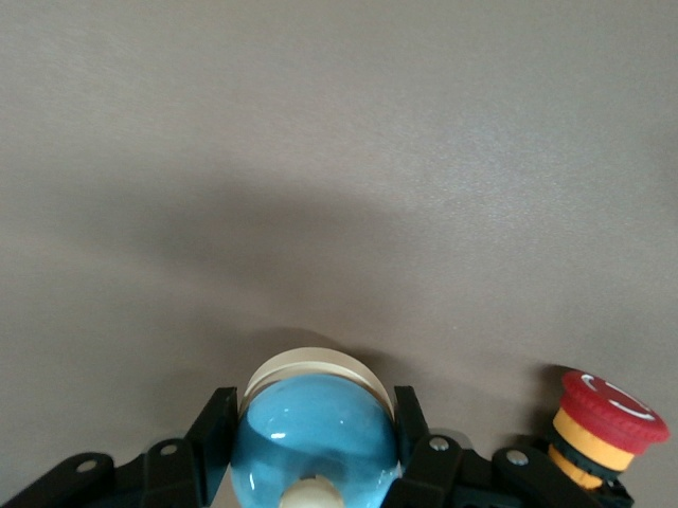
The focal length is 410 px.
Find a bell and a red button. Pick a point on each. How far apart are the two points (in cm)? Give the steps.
Bell: at (313, 429), depth ≈ 12.6 cm
Red button: at (603, 414), depth ≈ 15.3 cm
Offset in the image plane ≈ 10.7 cm
Depth offset = 15.3 - 12.6 = 2.7 cm
Distance = √(offset in the image plane² + depth offset²) = √(10.7² + 2.7²) = 11.0 cm
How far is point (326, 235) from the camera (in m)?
0.174
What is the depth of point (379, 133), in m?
0.168
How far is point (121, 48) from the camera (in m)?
0.167
